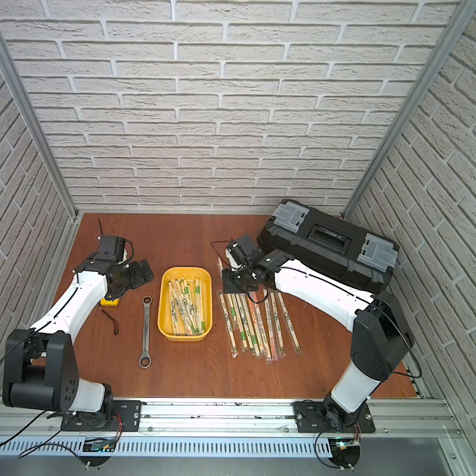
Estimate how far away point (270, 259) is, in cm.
63.9
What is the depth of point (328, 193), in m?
1.195
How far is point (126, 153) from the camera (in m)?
1.052
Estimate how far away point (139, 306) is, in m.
0.959
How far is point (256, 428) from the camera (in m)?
0.750
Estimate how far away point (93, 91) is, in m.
0.885
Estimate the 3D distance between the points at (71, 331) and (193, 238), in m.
0.729
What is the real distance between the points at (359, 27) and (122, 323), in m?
1.073
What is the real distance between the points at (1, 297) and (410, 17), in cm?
132.9
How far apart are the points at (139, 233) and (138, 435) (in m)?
0.690
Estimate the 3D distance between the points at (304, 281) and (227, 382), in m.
0.427
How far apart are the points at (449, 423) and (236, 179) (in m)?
0.974
